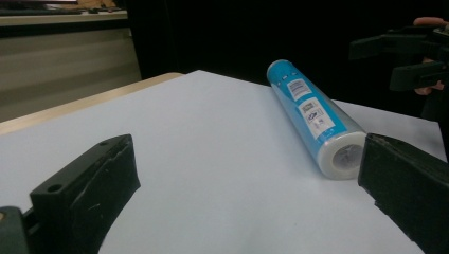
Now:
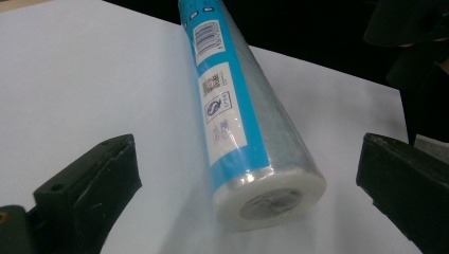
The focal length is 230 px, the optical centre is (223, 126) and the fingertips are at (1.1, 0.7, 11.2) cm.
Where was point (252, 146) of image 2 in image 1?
[337, 125]
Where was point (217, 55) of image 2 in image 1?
[308, 95]
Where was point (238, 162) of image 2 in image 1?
[331, 132]
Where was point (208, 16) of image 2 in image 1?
[295, 77]
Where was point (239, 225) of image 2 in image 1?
[332, 173]
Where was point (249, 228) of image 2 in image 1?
[338, 177]
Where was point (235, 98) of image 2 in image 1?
[324, 110]
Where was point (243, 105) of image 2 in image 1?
[329, 112]
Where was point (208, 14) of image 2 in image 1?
[295, 76]
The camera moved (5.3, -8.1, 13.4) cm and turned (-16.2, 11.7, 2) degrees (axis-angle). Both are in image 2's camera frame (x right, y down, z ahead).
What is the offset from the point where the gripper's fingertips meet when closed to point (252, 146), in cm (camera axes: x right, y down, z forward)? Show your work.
Same point in image 1: (337, 125)
Lens distortion: small
Corrected for the turn = (337, 125) rotated by (16.2, -11.7, -2) degrees = (285, 57)
Disparity in y = 57 - 146 = -89 px
Pixels from centre = 57 - 126 = -69 px
Depth = (focal length * move down - pixels from centre * move ahead) / disparity = (230 * (-8.1) - (-69) * 13.4) / (-89) = (-1863 - (-924.6)) / (-89) = -938.4 / (-89) = 10.5 cm
Right of the camera = (x - centre x) * depth / focal length = (252 - 223) * 10.5 / 230 = 1.3 cm
Down from the camera = (y - centre y) * depth / focal length = (146 - 126) * 10.5 / 230 = 0.9 cm
Offset = (right, down, depth) - fingertips = (1.3, 0.9, 10.5) - (1.1, 0.7, 11.2) = (0.2, 0.2, -0.7) cm
Between the fingers? yes
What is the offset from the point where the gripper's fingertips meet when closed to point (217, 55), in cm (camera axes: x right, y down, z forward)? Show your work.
Same point in image 1: (308, 95)
Lens distortion: small
Corrected for the turn = (308, 95) rotated by (16.2, -11.7, -2) degrees = (260, 25)
Disparity in x = 260 - 217 = 43 px
Pixels from centre = 260 - 223 = 37 px
Depth = (focal length * move right - pixels from centre * move ahead) / disparity = (230 * 5.3 - 37 * 13.4) / 43 = (1219 - 495.8) / 43 = 723.2 / 43 = 16.8 cm
Right of the camera = (x - centre x) * depth / focal length = (217 - 223) * 16.8 / 230 = -0.4 cm
Down from the camera = (y - centre y) * depth / focal length = (55 - 126) * 16.8 / 230 = -5.2 cm
Offset = (right, down, depth) - fingertips = (-0.4, -5.2, 16.8) - (1.1, 0.7, 11.2) = (-1.5, -5.9, 5.6) cm
Between the fingers? no
